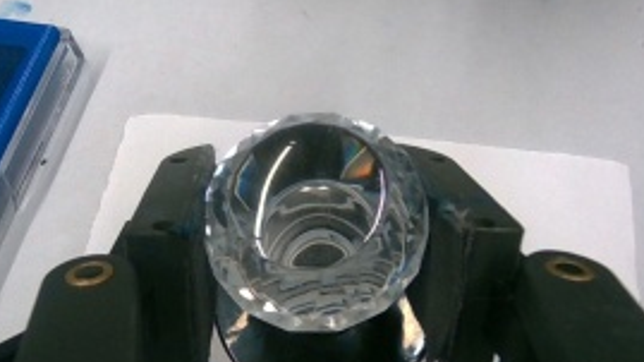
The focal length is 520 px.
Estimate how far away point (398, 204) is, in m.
0.093
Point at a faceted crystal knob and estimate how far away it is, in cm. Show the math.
Pixel: (305, 164)
Edge pixels: (207, 222), (424, 222)
Apparent size = 424 - 207 = 217 px
Actual size ~ 3.9 cm
Depth = focal length * actual size / apparent size = 520 * 3.9 / 217 = 9.3 cm
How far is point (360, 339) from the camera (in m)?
0.102
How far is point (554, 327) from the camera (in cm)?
6.5
